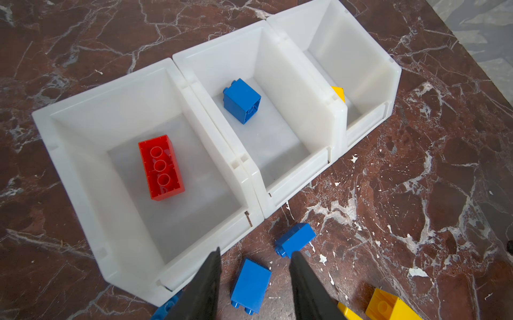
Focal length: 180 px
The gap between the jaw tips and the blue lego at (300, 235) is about 11.8 centimetres.
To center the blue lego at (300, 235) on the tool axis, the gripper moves 5.0 centimetres to the right and 7.0 centimetres down.
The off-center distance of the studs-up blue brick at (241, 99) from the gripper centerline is 1.6 centimetres to the left.
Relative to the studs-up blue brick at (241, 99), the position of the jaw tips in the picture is lower.
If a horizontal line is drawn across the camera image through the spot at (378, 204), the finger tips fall below it.
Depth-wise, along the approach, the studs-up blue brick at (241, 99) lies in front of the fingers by 17.9 centimetres.
